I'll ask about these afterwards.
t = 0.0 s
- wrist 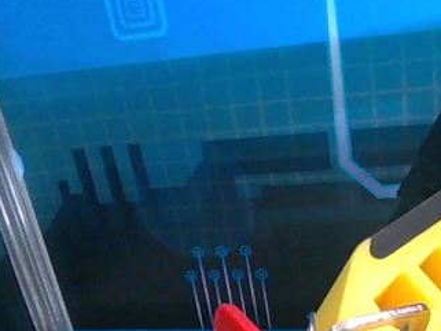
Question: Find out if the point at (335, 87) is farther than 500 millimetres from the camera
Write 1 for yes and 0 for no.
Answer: 1

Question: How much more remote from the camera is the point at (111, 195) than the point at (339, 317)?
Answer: 708 millimetres

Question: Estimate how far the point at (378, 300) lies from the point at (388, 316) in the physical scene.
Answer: 10 millimetres

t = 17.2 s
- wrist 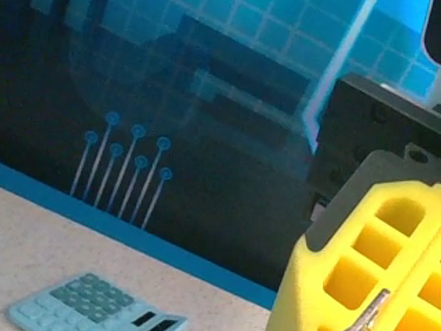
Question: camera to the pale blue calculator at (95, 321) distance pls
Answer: 556 millimetres

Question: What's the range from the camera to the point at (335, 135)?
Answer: 167 millimetres

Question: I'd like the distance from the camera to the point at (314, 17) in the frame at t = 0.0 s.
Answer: 646 millimetres

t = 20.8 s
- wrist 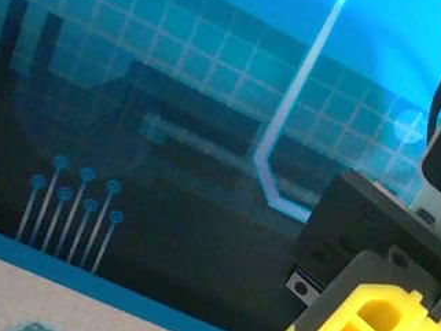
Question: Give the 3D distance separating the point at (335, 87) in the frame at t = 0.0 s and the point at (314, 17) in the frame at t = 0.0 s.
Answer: 86 millimetres

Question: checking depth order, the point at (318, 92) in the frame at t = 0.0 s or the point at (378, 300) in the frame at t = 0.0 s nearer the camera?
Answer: The point at (378, 300) in the frame at t = 0.0 s

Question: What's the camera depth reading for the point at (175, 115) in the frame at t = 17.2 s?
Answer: 727 millimetres

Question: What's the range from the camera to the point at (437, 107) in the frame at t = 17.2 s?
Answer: 158 millimetres

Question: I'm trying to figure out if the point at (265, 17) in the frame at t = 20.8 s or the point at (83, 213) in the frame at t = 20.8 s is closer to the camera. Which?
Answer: The point at (265, 17) in the frame at t = 20.8 s

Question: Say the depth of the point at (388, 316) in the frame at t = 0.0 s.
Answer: 97 millimetres

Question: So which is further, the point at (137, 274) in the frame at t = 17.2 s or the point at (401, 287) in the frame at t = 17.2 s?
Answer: The point at (137, 274) in the frame at t = 17.2 s

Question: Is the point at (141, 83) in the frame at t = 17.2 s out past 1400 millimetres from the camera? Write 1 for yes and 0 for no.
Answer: 0

